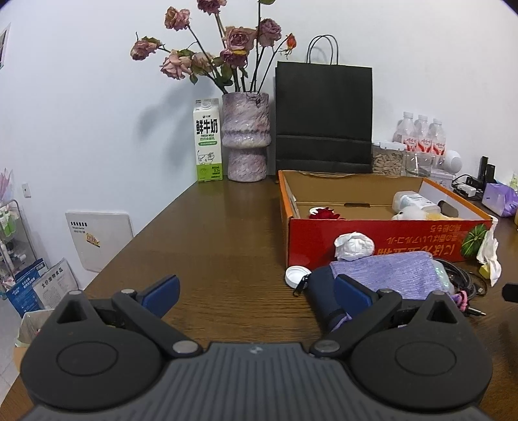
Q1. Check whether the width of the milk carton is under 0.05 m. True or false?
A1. False

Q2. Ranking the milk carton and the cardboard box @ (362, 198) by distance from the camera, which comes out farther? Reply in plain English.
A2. Seen from the camera, of the milk carton and the cardboard box @ (362, 198) the further one is the milk carton.

